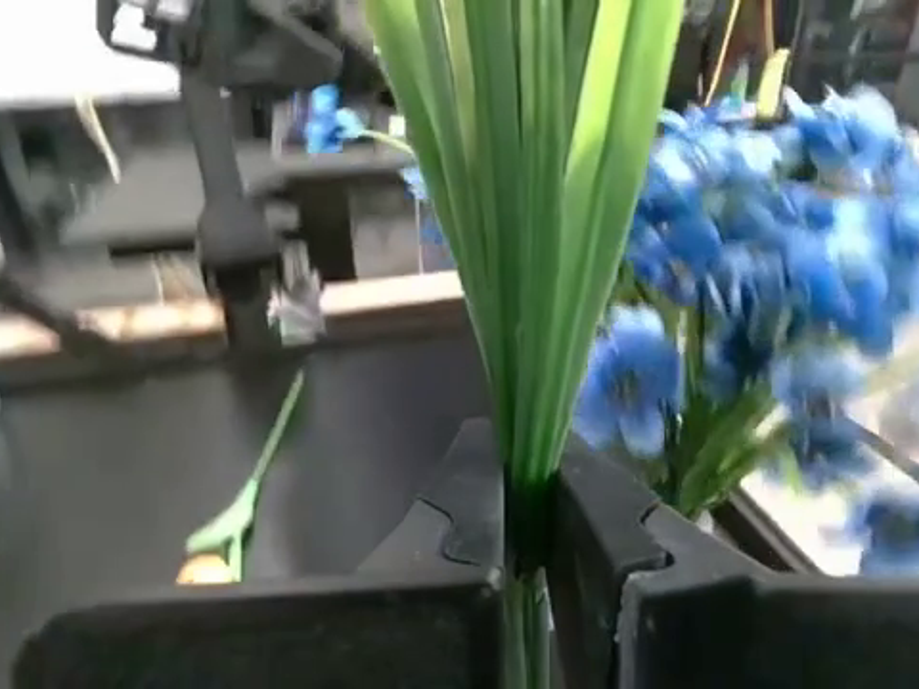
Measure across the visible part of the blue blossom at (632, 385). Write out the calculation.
Physical span ≈ 3.5 cm
Edge pixels: (618, 437), (654, 310)
Span in pixels = √((654 - 618)² + (437 - 310)²) = 132 px
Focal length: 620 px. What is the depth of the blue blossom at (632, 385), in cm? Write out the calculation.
Distance from the camera = focal length × physical span / span in pixels = 620 × 3.5 / 132 = 16.4 cm
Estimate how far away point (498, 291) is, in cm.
8.3
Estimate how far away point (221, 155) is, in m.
0.638
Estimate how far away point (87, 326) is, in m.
0.648
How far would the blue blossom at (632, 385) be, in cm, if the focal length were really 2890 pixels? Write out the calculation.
Distance from the camera = focal length × physical span / span in pixels = 2890 × 3.5 / 132 = 76.6 cm
